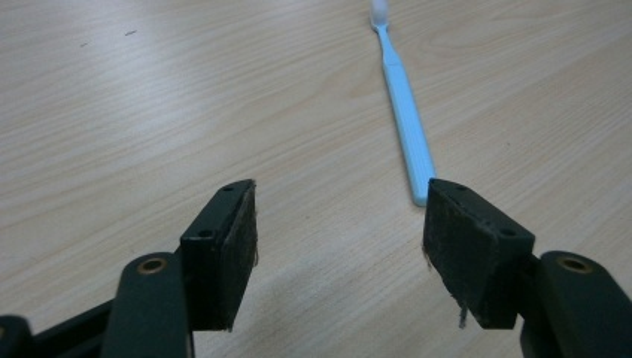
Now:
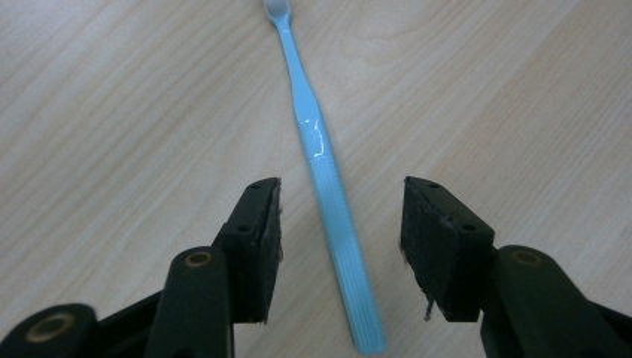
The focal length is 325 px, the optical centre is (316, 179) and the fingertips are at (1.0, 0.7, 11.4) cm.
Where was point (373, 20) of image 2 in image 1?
[443, 38]
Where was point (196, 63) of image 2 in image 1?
[319, 38]
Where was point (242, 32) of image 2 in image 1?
[353, 30]
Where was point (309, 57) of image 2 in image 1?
[396, 46]
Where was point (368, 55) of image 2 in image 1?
[438, 52]
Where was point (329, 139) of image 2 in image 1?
[406, 80]
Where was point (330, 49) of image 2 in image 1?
[411, 46]
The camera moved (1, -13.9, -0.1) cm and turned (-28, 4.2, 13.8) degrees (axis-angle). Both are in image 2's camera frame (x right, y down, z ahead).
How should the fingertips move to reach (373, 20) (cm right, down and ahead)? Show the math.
Match in image 1: (443, 38)
Lens distortion: small
With the camera's turn undone = (443, 38) rotated by (28, -4.2, -13.8) degrees = (392, -262)
Shift in y = -262 - 20 = -282 px
Pixels from centre = -262 - 179 = -441 px
Depth = (focal length * move down - pixels from centre * move ahead) / shift = (325 * (-13.9) - (-441) * (-0.1)) / (-282) = (-4517.5 - 44.1) / (-282) = -4561.6 / (-282) = 16.2 cm
Right of the camera = (x - centre x) * depth / focal length = (373 - 316) * 16.2 / 325 = 2.8 cm
Down from the camera = (y - centre y) * depth / focal length = (20 - 179) * 16.2 / 325 = -7.9 cm
From the fingertips = (right, down, depth) - fingertips = (2.8, -7.9, 16.2) - (1.0, 0.7, 11.4) = (1.8, -8.6, 4.8) cm
Between the fingers? no
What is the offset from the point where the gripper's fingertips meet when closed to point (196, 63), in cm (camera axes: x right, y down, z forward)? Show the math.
Match in image 1: (319, 38)
Lens distortion: small
With the camera's turn undone = (319, 38) rotated by (28, -4.2, -13.8) degrees = (215, -220)
Shift in y = -220 - 63 = -283 px
Pixels from centre = -220 - 179 = -399 px
Depth = (focal length * move down - pixels from centre * move ahead) / shift = (325 * (-13.9) - (-399) * (-0.1)) / (-283) = (-4517.5 - 39.9) / (-283) = -4557.4 / (-283) = 16.1 cm
Right of the camera = (x - centre x) * depth / focal length = (196 - 316) * 16.1 / 325 = -5.9 cm
Down from the camera = (y - centre y) * depth / focal length = (63 - 179) * 16.1 / 325 = -5.7 cm
From the fingertips = (right, down, depth) - fingertips = (-5.9, -5.7, 16.1) - (1.0, 0.7, 11.4) = (-6.9, -6.4, 4.7) cm
Between the fingers? no
